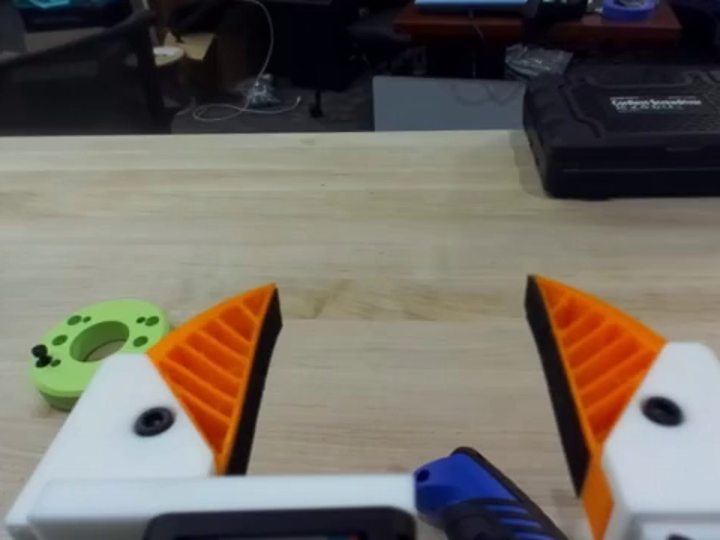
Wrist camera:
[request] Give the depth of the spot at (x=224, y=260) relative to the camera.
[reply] 480 mm
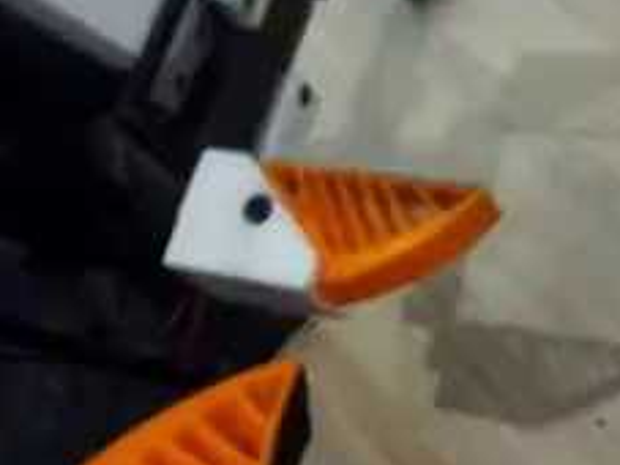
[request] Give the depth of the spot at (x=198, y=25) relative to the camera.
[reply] 343 mm
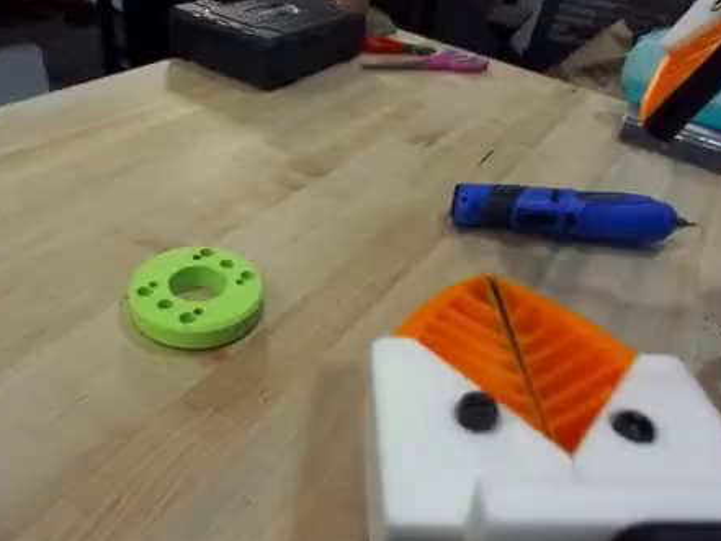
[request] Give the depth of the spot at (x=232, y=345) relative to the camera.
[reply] 384 mm
